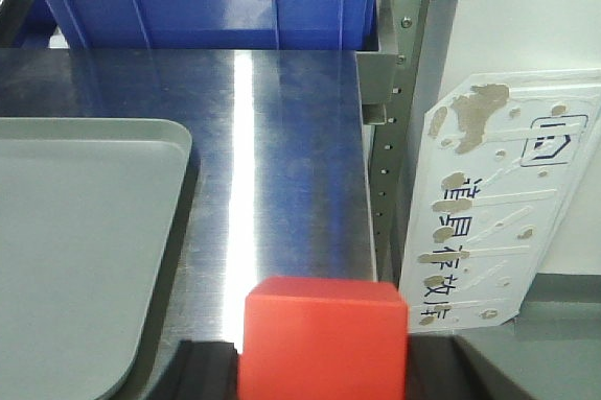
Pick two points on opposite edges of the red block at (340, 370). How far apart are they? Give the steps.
Actual size ≈ 3.3 cm
Opposite edges: (240, 366), (404, 374)
Size in pixels = √((404 - 240)² + (374 - 366)²) = 164 px
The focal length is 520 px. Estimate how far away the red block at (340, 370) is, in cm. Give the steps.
Depth = focal length × actual size / size in pixels = 520 × 3.3 / 164 = 10.5 cm
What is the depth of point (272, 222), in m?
0.369
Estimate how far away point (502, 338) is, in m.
1.217
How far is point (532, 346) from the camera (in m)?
1.201
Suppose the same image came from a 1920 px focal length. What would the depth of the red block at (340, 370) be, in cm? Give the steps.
Depth = focal length × actual size / size in pixels = 1920 × 3.3 / 164 = 38.6 cm
